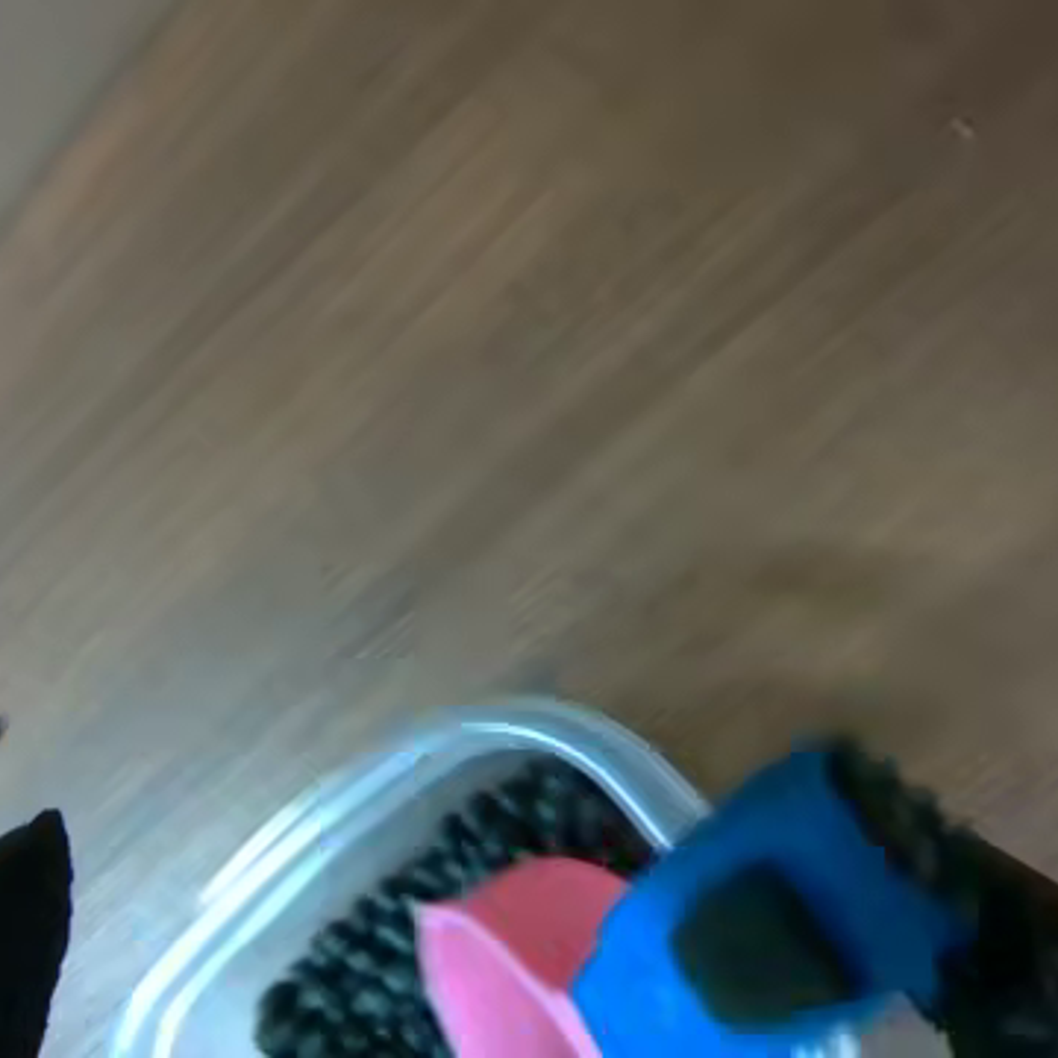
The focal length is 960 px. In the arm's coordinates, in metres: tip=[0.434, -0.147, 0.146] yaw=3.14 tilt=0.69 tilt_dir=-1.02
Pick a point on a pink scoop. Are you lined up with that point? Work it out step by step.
Pink scoop: at (504, 941)
Spot straight below the gripper: (691, 782)
Error right in the picture ≈ -0.035 m
Error up in the picture ≈ -0.030 m
Picture right, in the arm's axes = (cos(yaw), sin(yaw)) = (cos(3.14), sin(3.14)) = (-1.000, 0.002)
Picture up, in the arm's axes = (-sin(yaw), cos(yaw)) = (-0.002, -1.000)
Move = error right × picture right + error up × picture up = -0.035 × (-1.000, 0.002) + (-0.030) × (-0.002, -1.000) = (0.035, 0.030) m
Goal = tip + move = (0.434, -0.147) + (0.035, 0.030) = (0.469, -0.117) m
Distance to move = √(0.035² + 0.030²) = 0.046 m
Lined up (within 0.02 m)? 0.046 ≥ 0.02, so no
